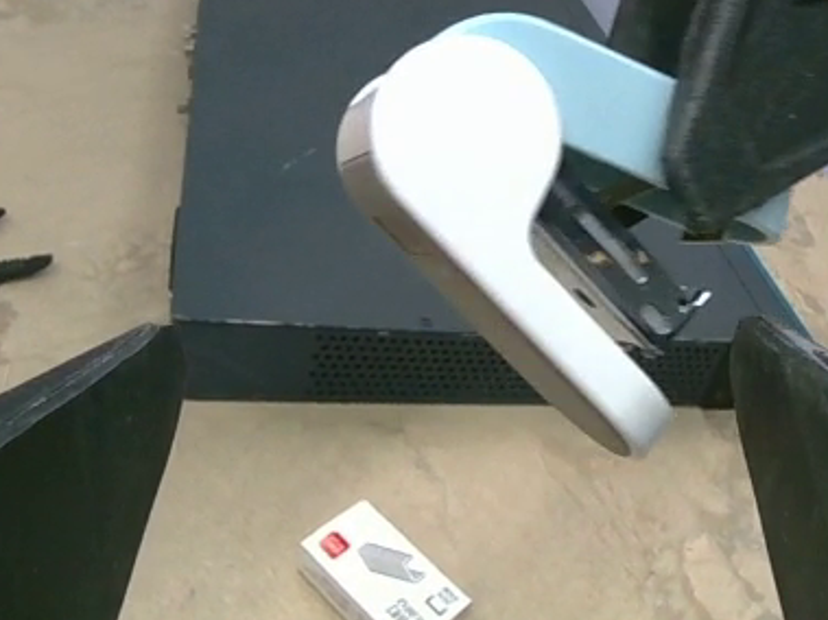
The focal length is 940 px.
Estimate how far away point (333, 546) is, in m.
0.319
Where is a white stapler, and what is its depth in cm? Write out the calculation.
Position in the image: (501, 134)
Edge pixels: (415, 46), (687, 317)
Size in pixels = sqrt((687 - 415)^2 + (317 - 46)^2) = 384 px
Actual size ≈ 5.4 cm
Distance = focal length * actual size / size in pixels = 940 * 5.4 / 384 = 13.2 cm
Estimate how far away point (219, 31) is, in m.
0.552
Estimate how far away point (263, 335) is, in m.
0.363
